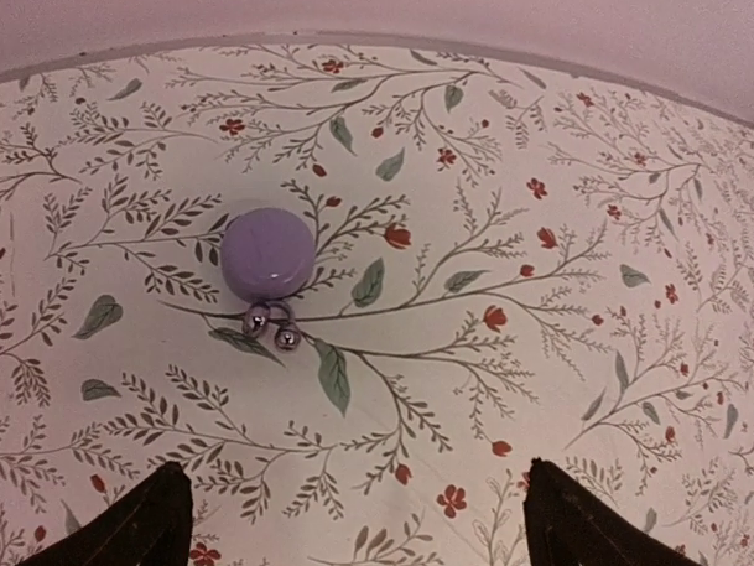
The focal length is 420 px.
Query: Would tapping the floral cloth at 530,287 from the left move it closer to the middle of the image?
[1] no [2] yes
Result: [1]
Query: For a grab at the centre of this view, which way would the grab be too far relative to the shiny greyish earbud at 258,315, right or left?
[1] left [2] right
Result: [2]
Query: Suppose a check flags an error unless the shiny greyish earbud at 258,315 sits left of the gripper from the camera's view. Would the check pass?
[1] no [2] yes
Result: [2]
